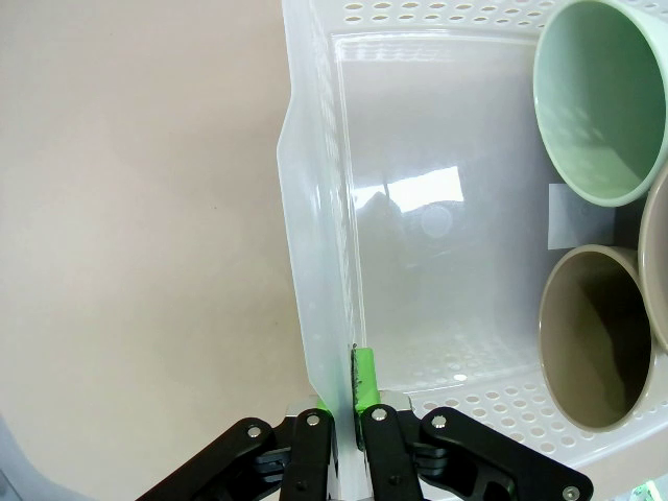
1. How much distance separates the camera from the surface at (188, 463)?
3.3 inches
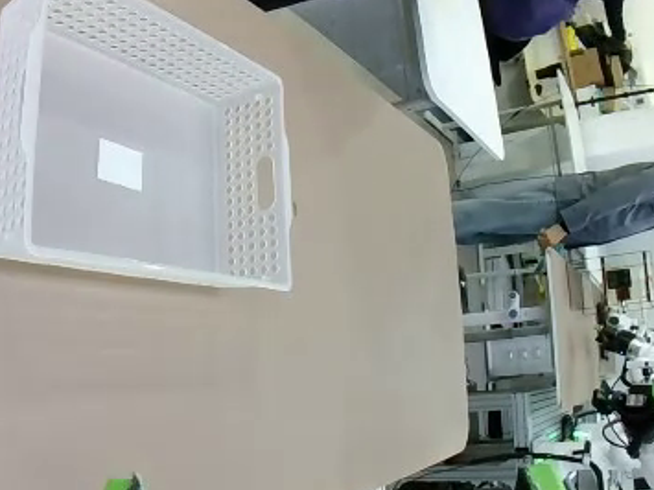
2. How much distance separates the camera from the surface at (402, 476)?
35.5 inches
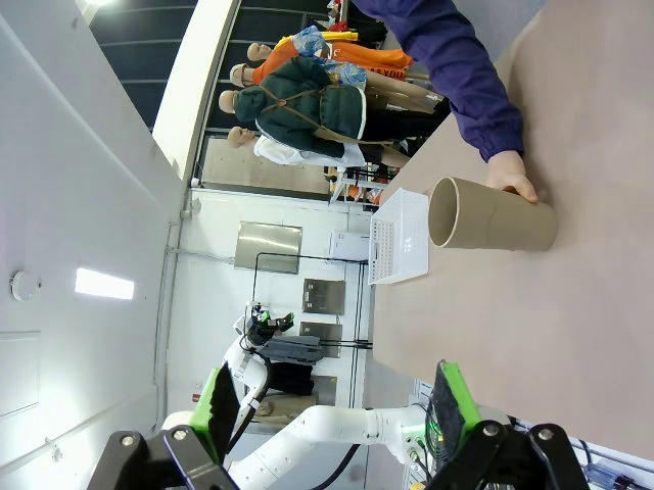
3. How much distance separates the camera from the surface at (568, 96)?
15.2 inches
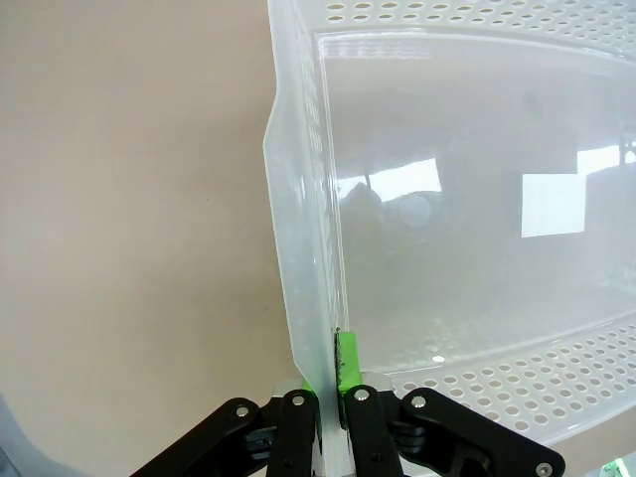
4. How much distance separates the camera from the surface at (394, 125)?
7.0 inches
